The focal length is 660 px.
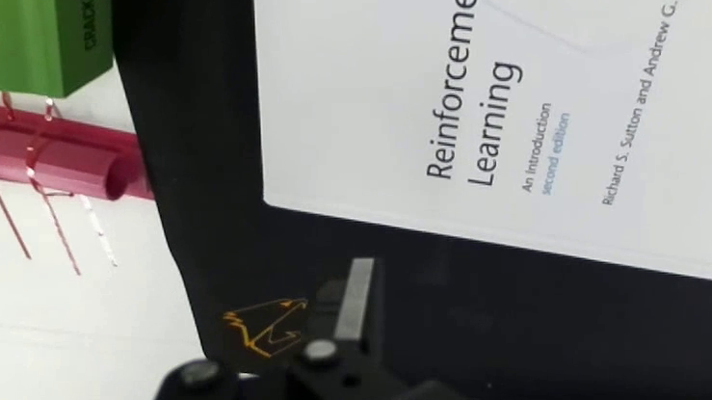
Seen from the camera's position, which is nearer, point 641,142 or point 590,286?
point 641,142

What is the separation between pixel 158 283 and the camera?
1.485ft

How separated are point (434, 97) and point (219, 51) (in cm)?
12.0

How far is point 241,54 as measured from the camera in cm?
33.5

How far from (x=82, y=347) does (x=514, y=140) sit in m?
0.379

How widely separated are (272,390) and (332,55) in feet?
0.625

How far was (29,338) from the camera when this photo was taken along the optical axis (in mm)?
523

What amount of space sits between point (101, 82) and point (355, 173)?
15.7cm

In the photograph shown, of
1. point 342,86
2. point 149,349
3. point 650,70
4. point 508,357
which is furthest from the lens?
point 149,349

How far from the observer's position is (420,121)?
0.287 m

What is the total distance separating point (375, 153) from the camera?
30.1 centimetres

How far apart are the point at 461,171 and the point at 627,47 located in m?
0.088

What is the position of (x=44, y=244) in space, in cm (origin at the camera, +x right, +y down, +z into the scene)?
(-20.2, 2.9, 45.8)

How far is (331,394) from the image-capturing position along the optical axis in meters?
0.104

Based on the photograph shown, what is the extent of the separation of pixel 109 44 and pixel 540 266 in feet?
0.822

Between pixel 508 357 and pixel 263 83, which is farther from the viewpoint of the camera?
pixel 508 357

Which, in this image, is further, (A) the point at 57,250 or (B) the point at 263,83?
(A) the point at 57,250

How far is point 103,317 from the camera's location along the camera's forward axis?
48.7 centimetres

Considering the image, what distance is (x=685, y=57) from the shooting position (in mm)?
244

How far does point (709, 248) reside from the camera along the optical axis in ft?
0.936

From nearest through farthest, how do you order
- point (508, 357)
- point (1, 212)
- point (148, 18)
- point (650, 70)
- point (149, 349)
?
point (650, 70) → point (148, 18) → point (508, 357) → point (1, 212) → point (149, 349)

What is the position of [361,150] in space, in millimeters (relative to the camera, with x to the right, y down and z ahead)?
(3, -22, 302)

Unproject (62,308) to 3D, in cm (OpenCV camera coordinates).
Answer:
(-20.5, 7.7, 49.2)
